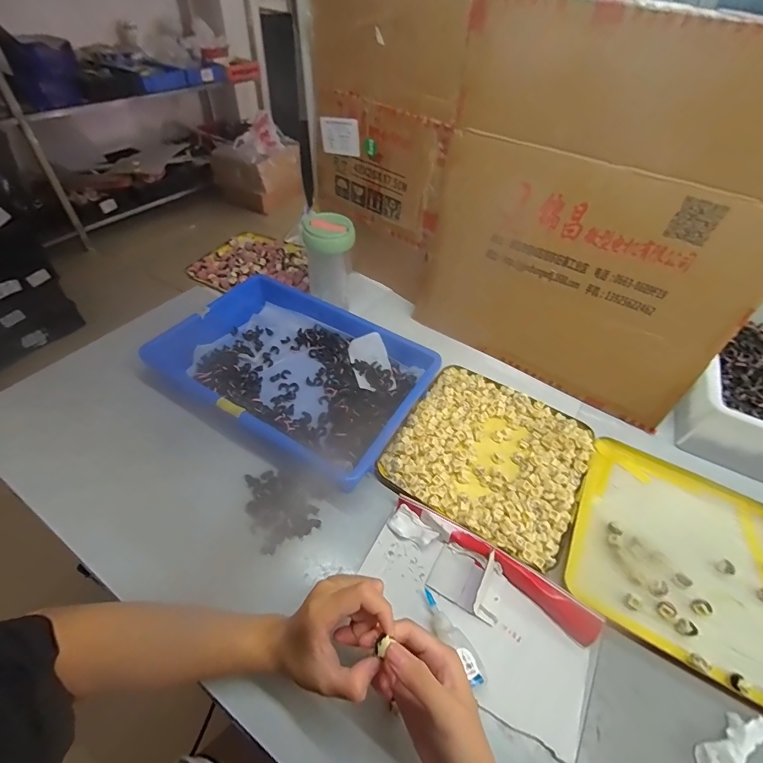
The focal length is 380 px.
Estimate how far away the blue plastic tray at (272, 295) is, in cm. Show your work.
Opposite edges: (162, 332), (376, 461)
Actual size ≈ 37.7 cm
Size in pixels = sqrt((376 - 162)^2 + (461 - 332)^2) = 250 px
Depth = focal length * actual size / size in pixels = 380 * 37.7 / 250 = 57.3 cm
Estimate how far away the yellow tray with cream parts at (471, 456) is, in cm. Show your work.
Opposite edges: (401, 425), (571, 523)
Actual size ≈ 26.7 cm
Size in pixels = sqrt((571 - 401)^2 + (523 - 425)^2) = 196 px
Depth = focal length * actual size / size in pixels = 380 * 26.7 / 196 = 51.8 cm
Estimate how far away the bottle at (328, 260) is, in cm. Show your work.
Opposite edges: (329, 212), (324, 301)
Actual size ≈ 15.5 cm
Size in pixels = sqrt((329 - 324)^2 + (301 - 212)^2) = 89 px
Depth = focal length * actual size / size in pixels = 380 * 15.5 / 89 = 66.2 cm
